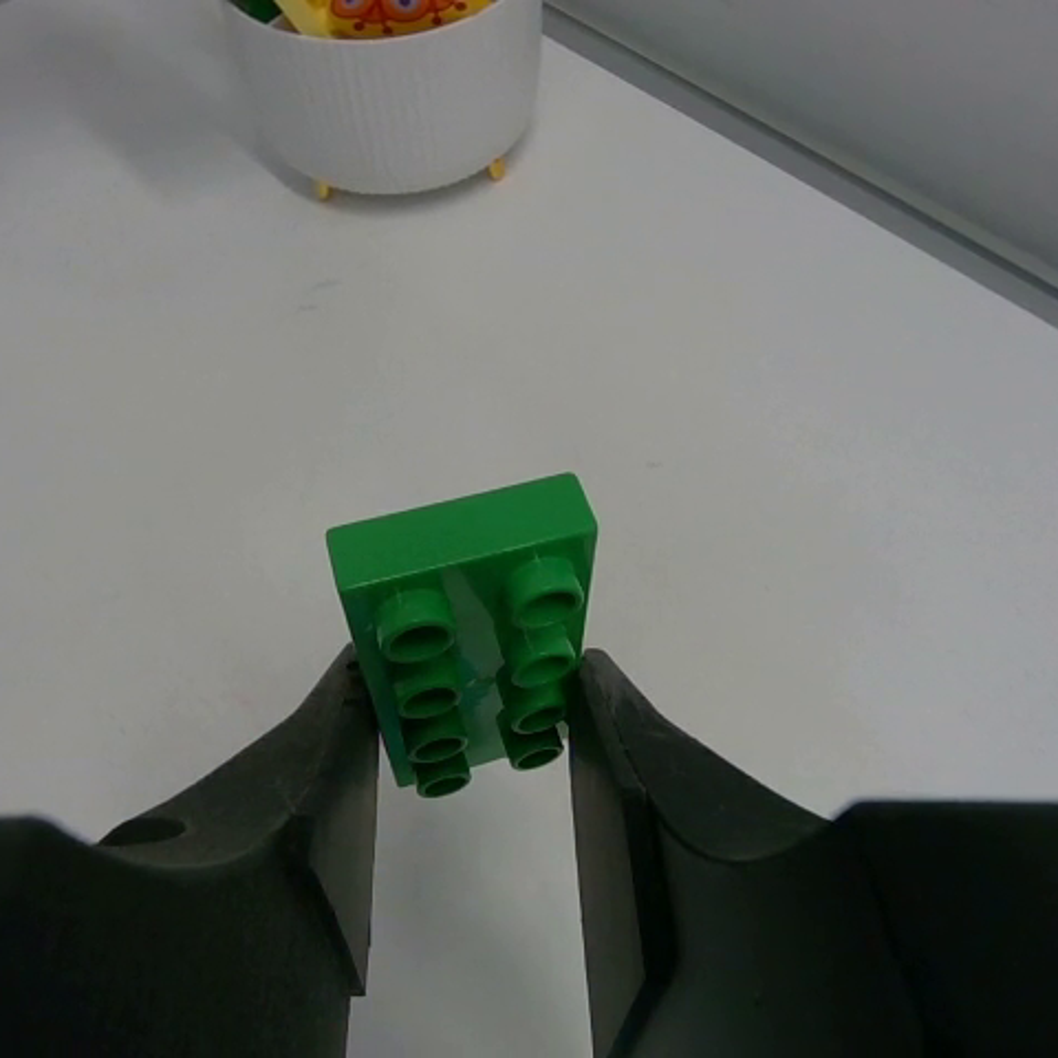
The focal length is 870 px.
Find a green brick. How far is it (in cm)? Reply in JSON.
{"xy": [466, 594], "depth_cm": 10.5}
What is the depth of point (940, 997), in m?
0.035
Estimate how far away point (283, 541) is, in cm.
34.4
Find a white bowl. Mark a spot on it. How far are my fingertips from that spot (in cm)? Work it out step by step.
Where the fingertips would meet: pixel (477, 671), depth ≈ 14.9 cm
White bowl: pixel (397, 115), depth ≈ 38.0 cm
Forward = object depth − fingertip depth = 38.0 − 14.9 = 23.1 cm
Right of the fingertips ≈ -3.8 cm
Down from the fingertips ≈ -20.8 cm
Straight-line distance = √(forward² + right² + down²) = √(23.1² + (-3.8)² + (-20.8)²) = 31.3 cm
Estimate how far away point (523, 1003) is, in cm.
26.0
